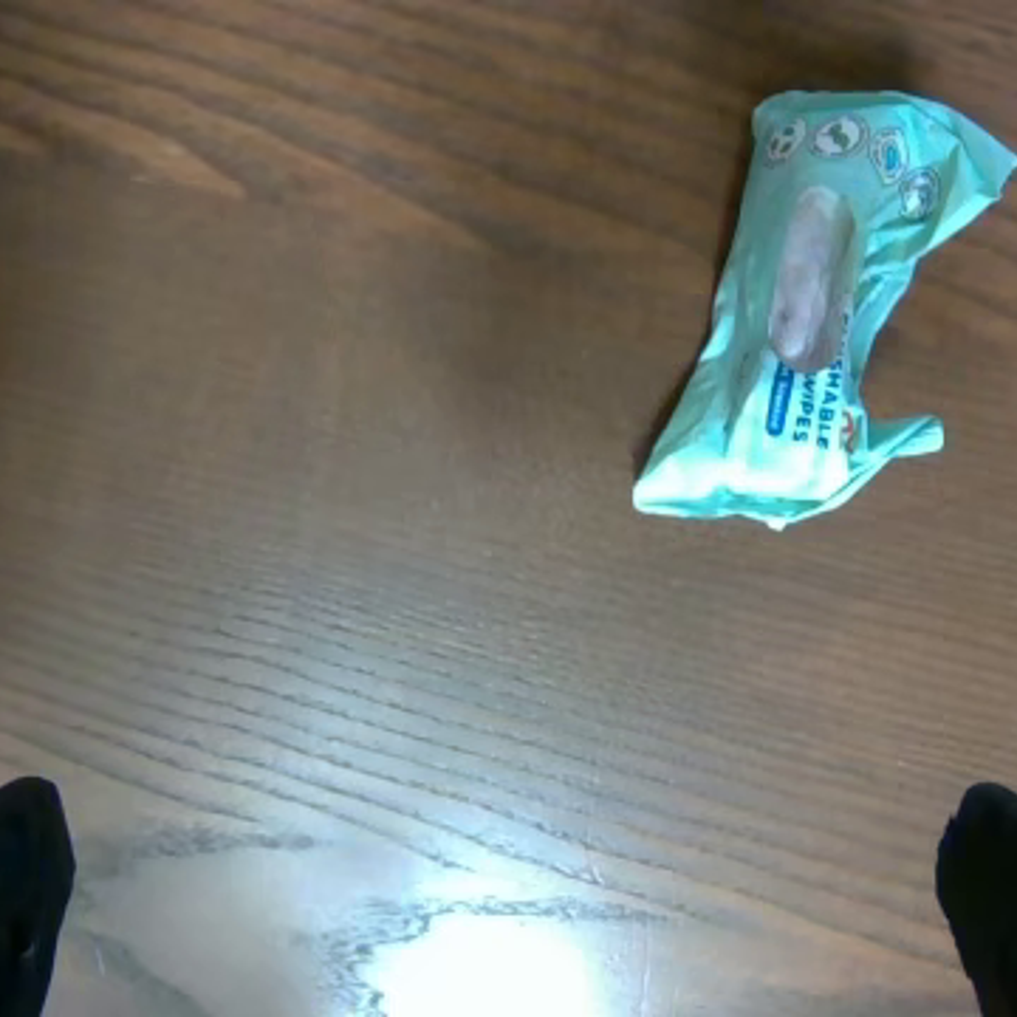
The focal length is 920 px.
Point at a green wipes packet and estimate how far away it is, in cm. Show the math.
Position in the image: (877, 170)
Endpoints: (769, 524), (906, 97)
Apparent span = sqrt((906 - 769)^2 + (524 - 97)^2) = 448 px
Real span: about 11.0 cm
Distance = focal length * real span / apparent span = 920 * 11.0 / 448 = 22.6 cm
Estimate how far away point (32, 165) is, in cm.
26.7
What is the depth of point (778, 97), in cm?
24.1
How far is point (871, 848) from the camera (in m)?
0.274
